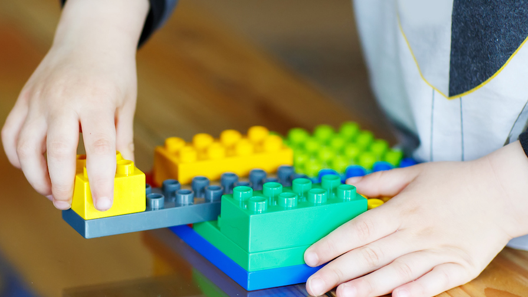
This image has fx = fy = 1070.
The estimate for the length of the yellow building block at (x=220, y=154) is 0.06m.
The longest side of the light green building block at (x=288, y=214) is approximately 0.06m.
The light green building block at (x=288, y=214) and the yellow building block at (x=220, y=154) are 0.08m apart.
